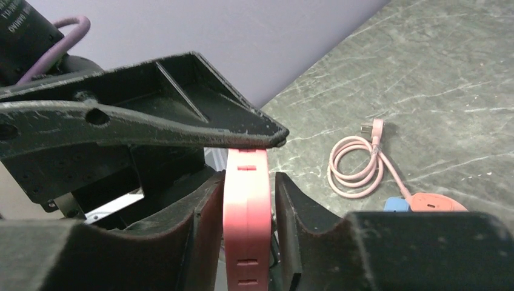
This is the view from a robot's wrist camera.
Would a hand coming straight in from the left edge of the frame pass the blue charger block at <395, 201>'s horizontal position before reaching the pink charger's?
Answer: No
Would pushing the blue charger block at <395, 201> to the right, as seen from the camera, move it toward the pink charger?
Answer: No
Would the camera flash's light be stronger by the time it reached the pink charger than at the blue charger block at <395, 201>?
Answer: Yes
